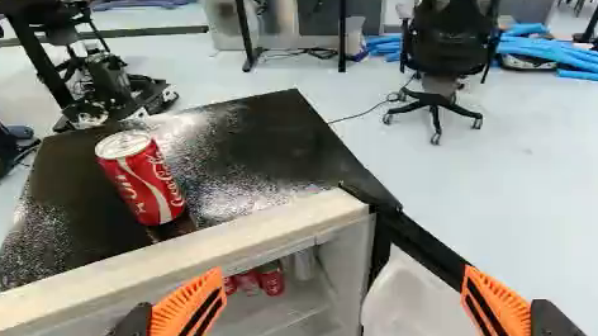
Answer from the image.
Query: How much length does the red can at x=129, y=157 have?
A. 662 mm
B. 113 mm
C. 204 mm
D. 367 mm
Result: B
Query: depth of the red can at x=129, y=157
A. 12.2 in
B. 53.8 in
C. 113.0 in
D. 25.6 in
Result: A
